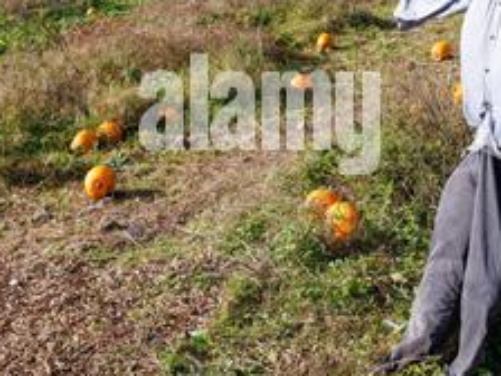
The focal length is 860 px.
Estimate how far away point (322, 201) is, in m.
3.995
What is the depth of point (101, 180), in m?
4.668
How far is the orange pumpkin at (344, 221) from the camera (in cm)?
374.6
